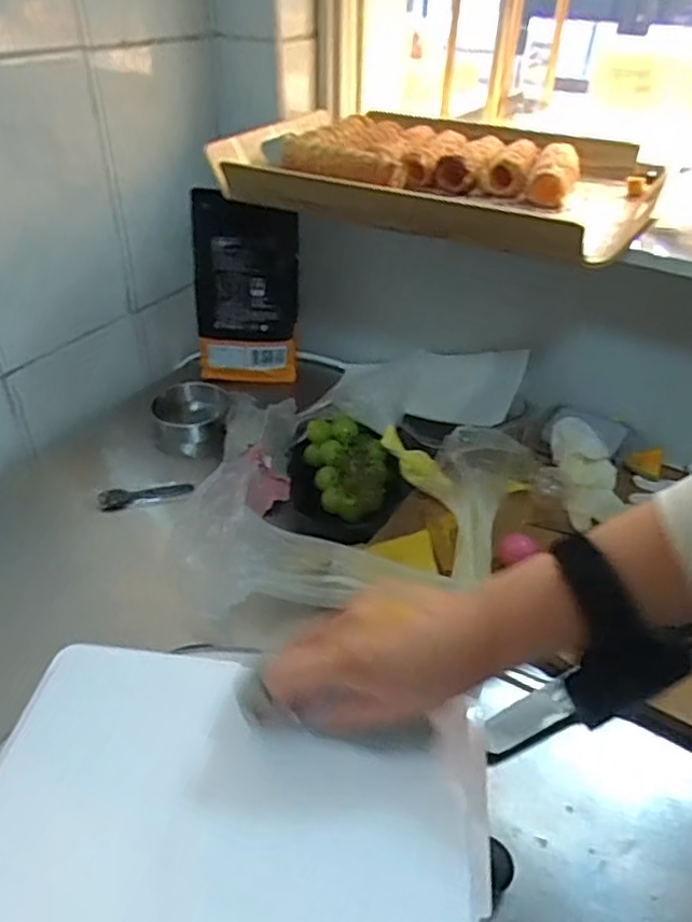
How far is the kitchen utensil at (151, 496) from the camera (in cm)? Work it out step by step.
Edge pixels: (97, 503), (194, 485)
Real span ~ 11.2 cm
Span in pixels = sqrt((194 - 97)**2 + (503 - 485)**2) = 99 px
Focal length ~ 660 px
Depth = focal length * real span / span in pixels = 660 * 11.2 / 99 = 74.7 cm
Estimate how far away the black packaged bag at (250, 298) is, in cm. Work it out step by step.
Edge pixels: (244, 203), (244, 383)
Real span ~ 24.4 cm
Span in pixels = 383 - 203 = 180 px
Depth = focal length * real span / span in pixels = 660 * 24.4 / 180 = 89.5 cm
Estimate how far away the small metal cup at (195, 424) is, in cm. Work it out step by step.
Edge pixels: (150, 409), (229, 409)
Real span ~ 10.5 cm
Span in pixels = 229 - 150 = 79 px
Depth = focal length * real span / span in pixels = 660 * 10.5 / 79 = 87.7 cm
